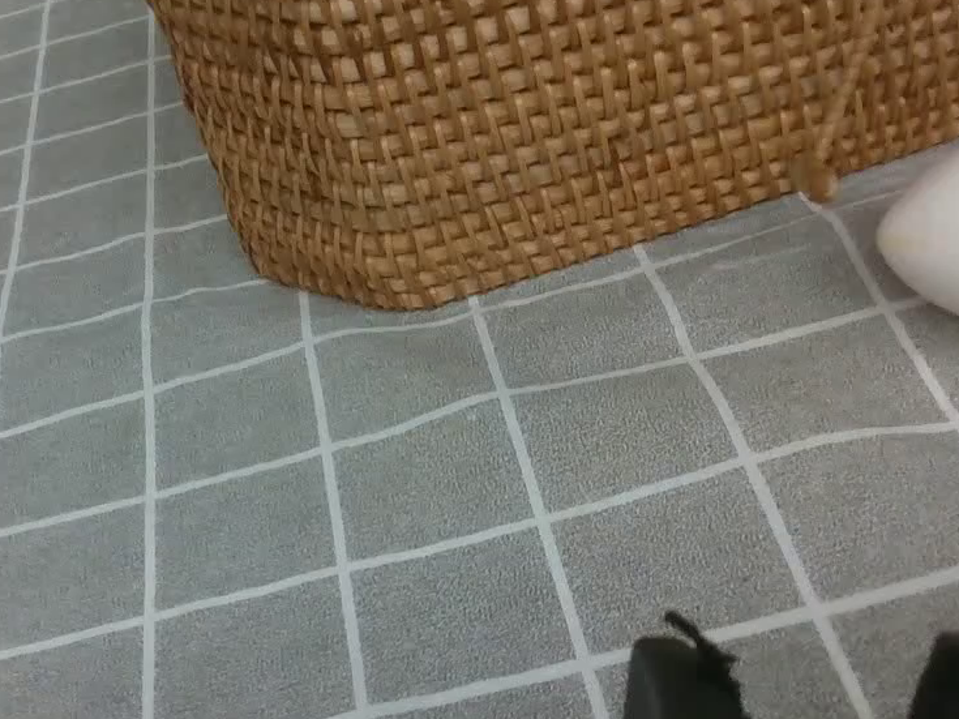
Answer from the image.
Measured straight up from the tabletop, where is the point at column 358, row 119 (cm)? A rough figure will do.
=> It's 7 cm up.
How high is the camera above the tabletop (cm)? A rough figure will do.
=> It's 22 cm up.
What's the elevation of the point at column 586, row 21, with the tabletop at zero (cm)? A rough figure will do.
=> It's 7 cm up.
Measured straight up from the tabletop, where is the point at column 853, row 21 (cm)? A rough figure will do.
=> It's 5 cm up.
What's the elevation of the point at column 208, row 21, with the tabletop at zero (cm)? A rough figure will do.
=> Its height is 9 cm.
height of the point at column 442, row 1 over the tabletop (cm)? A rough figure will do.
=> It's 9 cm up.
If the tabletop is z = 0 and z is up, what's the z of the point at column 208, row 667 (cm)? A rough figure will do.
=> Its height is 0 cm.
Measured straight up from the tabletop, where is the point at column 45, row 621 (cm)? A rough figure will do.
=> It's 0 cm up.
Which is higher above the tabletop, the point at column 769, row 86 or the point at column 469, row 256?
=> The point at column 769, row 86 is higher.
